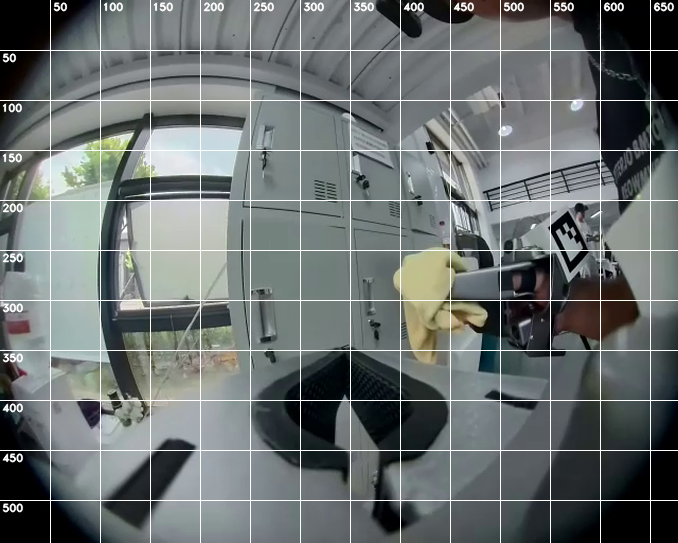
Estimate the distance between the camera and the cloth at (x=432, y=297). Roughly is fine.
142mm
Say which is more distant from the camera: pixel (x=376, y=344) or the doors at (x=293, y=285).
pixel (x=376, y=344)
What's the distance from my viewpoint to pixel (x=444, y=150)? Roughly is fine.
3698mm
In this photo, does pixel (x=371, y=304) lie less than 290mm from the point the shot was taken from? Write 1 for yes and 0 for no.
0
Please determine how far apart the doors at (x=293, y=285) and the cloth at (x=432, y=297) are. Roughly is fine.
280mm
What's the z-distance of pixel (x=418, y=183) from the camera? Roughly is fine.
687mm
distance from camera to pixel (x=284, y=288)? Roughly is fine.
331mm
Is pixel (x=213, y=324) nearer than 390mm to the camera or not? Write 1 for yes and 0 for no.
0
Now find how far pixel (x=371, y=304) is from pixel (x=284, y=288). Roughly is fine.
257mm
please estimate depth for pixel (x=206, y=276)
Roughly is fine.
919mm
